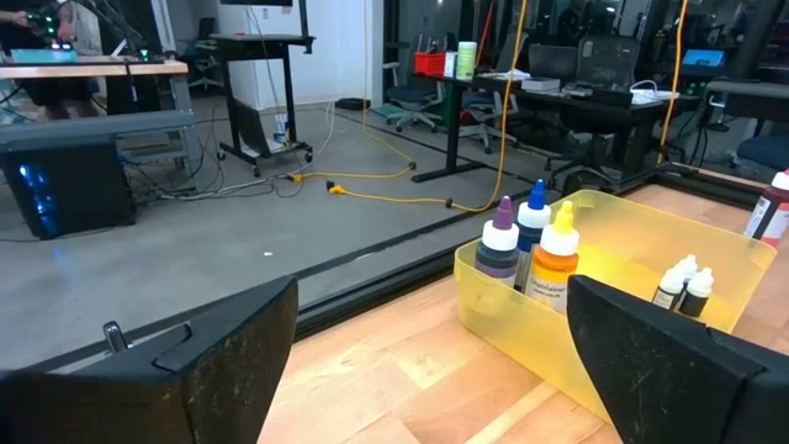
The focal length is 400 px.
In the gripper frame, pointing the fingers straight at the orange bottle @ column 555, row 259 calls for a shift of 11 centimetres right and 7 centimetres down.
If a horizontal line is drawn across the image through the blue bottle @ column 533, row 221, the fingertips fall below it.
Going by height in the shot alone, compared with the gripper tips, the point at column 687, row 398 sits lower.
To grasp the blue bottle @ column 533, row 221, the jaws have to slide right.
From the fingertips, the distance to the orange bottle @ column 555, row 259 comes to 22 centimetres.
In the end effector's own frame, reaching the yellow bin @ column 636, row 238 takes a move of 26 centimetres right, 11 centimetres down and 33 centimetres forward.
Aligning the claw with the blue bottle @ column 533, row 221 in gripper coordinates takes 11 centimetres right and 6 centimetres down.
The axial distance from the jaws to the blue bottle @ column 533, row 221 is 23 centimetres.
